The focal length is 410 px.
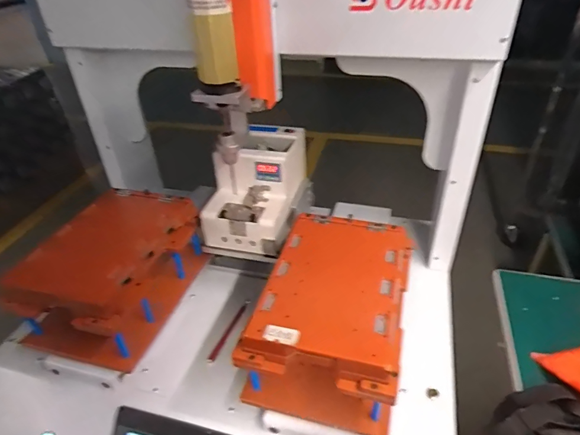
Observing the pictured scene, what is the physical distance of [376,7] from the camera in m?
0.535

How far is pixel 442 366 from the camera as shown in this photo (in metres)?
0.605

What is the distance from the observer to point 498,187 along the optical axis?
1.968 m

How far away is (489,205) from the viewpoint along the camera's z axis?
6.519 ft

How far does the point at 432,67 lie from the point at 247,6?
292 mm

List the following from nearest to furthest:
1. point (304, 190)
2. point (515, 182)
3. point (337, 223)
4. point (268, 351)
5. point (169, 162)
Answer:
point (268, 351), point (337, 223), point (304, 190), point (169, 162), point (515, 182)

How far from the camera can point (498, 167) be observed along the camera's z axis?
1.954 m

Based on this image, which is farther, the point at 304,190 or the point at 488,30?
the point at 304,190

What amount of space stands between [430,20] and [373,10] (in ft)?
0.244

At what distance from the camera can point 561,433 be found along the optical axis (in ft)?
1.594

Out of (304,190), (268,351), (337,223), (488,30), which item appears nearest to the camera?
(268,351)

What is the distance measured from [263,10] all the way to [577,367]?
0.639m

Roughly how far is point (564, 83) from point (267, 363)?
6.064ft

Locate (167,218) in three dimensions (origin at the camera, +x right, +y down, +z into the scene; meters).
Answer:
(-0.196, 0.002, 0.650)

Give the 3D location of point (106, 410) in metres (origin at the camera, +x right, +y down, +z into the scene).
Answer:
(-0.267, 0.282, 0.592)

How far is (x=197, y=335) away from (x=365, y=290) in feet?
1.006

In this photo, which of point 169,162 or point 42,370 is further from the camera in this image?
point 169,162

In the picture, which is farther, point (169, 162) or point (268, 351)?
point (169, 162)

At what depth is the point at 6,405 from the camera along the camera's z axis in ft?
2.059

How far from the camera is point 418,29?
534 mm

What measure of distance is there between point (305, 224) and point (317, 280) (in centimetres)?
11.0

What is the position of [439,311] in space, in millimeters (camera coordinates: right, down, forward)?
(257, 162, 696)

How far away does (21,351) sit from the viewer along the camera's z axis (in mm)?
649
